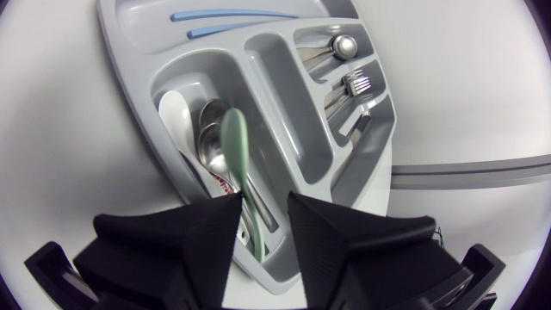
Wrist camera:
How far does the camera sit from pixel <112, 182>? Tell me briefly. Pixel <112, 182> is at a depth of 94 millimetres.
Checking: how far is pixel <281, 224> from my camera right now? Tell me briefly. Relative to the camera, pixel <281, 224> sits at a depth of 177 millimetres.
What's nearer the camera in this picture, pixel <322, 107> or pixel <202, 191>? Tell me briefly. Between pixel <322, 107> and pixel <202, 191>, the one more in the foreground is pixel <202, 191>.
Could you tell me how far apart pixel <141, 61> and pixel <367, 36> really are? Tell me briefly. A straight line from pixel <141, 61> to pixel <367, 36> would be 332 millimetres long.
